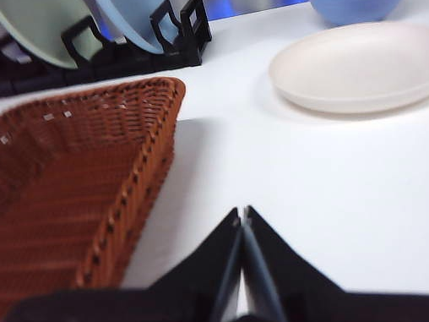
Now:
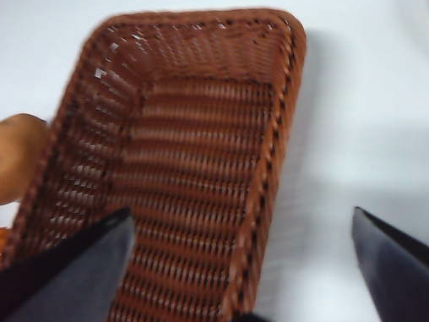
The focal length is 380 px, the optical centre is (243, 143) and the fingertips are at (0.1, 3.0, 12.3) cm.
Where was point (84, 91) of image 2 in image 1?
out of view
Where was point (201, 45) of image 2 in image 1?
[102, 113]
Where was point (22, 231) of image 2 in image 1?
out of view
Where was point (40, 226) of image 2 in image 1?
out of view
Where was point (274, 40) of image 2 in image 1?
[161, 97]
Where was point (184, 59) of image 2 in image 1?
[85, 131]
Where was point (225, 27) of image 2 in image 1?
[124, 93]
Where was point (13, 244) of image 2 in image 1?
out of view
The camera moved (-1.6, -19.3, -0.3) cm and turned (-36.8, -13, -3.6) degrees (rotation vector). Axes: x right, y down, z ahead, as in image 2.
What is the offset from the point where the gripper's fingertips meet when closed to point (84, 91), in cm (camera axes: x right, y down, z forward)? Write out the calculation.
Match in image 1: out of view, so can't triangulate
Depth ≈ 32.9 cm
Right of the camera = (x − centre x) × depth ÷ focal length = (84 − 243) × 32.9 ÷ 380 = -13.8 cm
Down from the camera = (y − centre y) × depth ÷ focal length = (91 − 143) × 32.9 ÷ 380 = -4.5 cm
Offset = (right, down, depth) − fingertips = (-13.8, -4.5, 32.9) − (0.1, 3.0, 12.3) = (-13.9, -7.5, 20.6) cm
If I closed now, would that point be between the fingertips? no
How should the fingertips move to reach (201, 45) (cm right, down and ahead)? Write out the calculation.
Match in image 1: (102, 113)
Lens distortion: small
Without the rotation = (102, 113) rotated by (36.8, 13, 3.6) degrees = (180, -188)
Shift in y = -188 − 45 = -233 px
Pixels from centre = -188 − 143 = -331 px
Depth = (focal length × move down − pixels from centre × move ahead) ÷ shift = (380 × (-19.3) − (-331) × (-0.3)) ÷ (-233) = (-7334 − 99.3) ÷ (-233) = -7433.3 ÷ (-233) = 31.9 cm
Right of the camera = (x − centre x) × depth ÷ focal length = (201 − 243) × 31.9 ÷ 380 = -3.5 cm
Down from the camera = (y − centre y) × depth ÷ focal length = (45 − 143) × 31.9 ÷ 380 = -8.2 cm
Offset = (right, down, depth) − fingertips = (-3.5, -8.2, 31.9) − (0.1, 3.0, 12.3) = (-3.6, -11.2, 19.6) cm
If I closed now, would that point be between the fingertips? no
